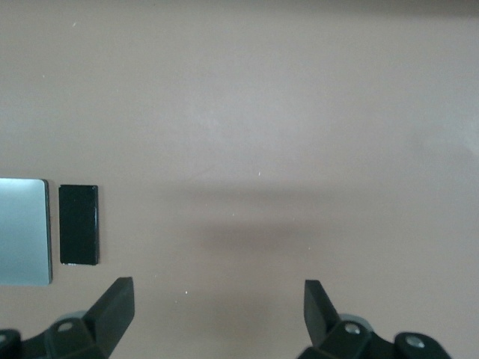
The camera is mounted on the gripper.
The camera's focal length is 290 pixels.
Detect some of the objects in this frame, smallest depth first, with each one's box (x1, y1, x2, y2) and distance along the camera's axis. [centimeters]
1. black rectangular box: [59, 185, 99, 265], 55.1 cm
2. silver laptop: [0, 178, 52, 286], 55.5 cm

